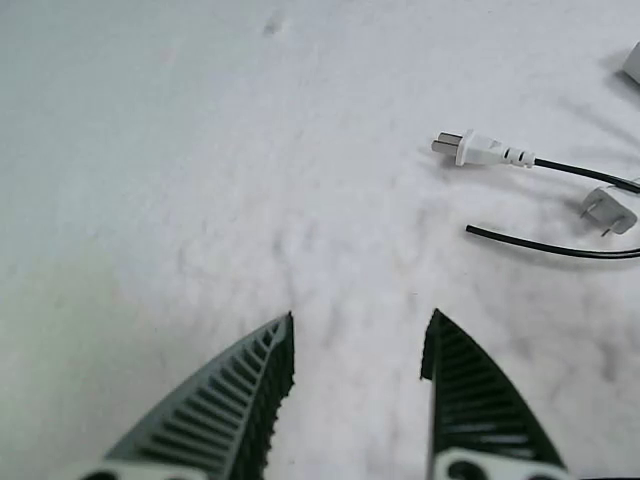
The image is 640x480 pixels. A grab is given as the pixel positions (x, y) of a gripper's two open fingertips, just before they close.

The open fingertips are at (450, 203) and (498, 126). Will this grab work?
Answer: Yes

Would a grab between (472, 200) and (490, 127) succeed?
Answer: Yes

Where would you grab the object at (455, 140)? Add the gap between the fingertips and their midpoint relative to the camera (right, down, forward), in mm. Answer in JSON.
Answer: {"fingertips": [[467, 202], [491, 125]], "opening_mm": 57, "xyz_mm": [86, -43, 246]}

